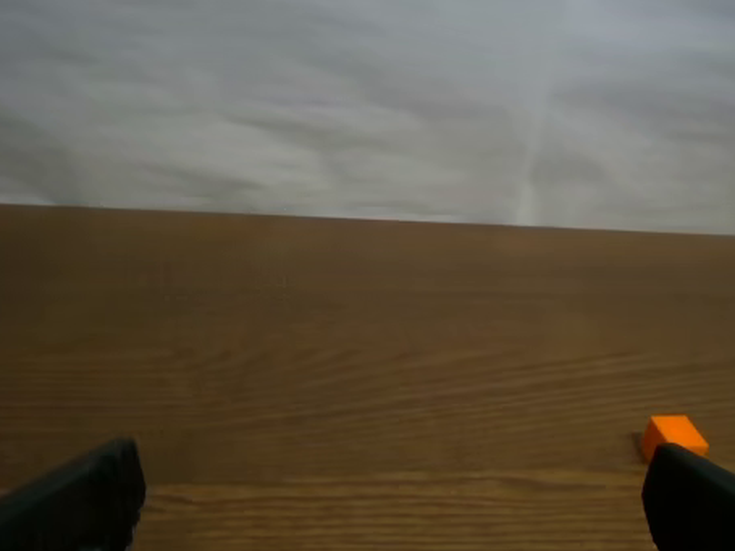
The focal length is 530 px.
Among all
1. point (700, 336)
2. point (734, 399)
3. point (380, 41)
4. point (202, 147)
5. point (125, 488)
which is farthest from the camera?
point (202, 147)

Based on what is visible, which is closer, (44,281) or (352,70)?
(44,281)

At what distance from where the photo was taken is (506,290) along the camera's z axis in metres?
0.524

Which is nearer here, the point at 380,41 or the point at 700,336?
the point at 700,336

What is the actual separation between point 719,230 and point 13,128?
0.880 meters

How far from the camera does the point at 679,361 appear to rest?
1.429ft

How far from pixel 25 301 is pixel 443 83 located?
1.505 ft

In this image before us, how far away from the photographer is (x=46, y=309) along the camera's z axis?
436 millimetres

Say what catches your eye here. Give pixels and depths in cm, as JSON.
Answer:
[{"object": "white backdrop", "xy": [365, 102], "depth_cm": 58.6}]

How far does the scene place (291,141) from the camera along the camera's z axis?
23.66 inches

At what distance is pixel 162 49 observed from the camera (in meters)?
0.544

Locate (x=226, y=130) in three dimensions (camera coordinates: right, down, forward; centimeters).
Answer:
(-15.5, -16.1, 59.0)

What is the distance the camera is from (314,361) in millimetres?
402

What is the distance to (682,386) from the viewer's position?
404 mm

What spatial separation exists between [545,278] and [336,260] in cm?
22.2

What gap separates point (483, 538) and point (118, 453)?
9.45 inches

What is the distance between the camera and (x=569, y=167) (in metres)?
0.640

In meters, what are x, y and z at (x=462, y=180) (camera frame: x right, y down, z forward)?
(0.117, -0.116, 0.639)
